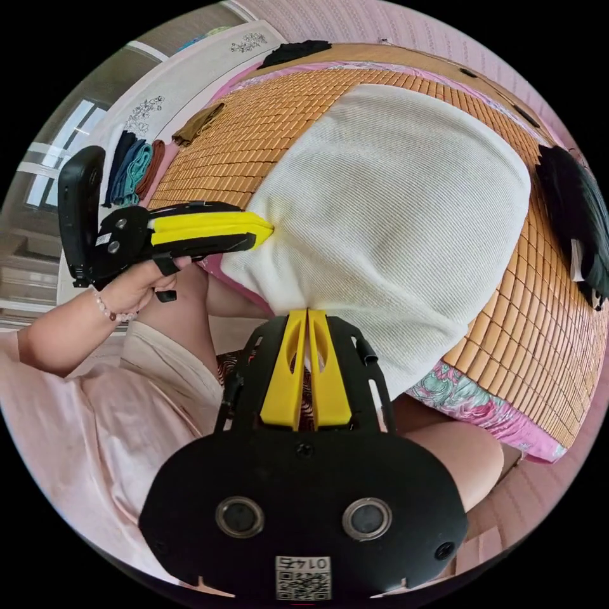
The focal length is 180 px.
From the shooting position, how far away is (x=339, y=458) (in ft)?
0.137

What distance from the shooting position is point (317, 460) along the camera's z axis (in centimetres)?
4.2

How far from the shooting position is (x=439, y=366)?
168 millimetres

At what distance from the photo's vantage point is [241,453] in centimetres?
4.2

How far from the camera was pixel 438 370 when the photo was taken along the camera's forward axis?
169 mm

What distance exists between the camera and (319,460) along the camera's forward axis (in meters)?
0.042

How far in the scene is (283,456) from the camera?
0.140 feet
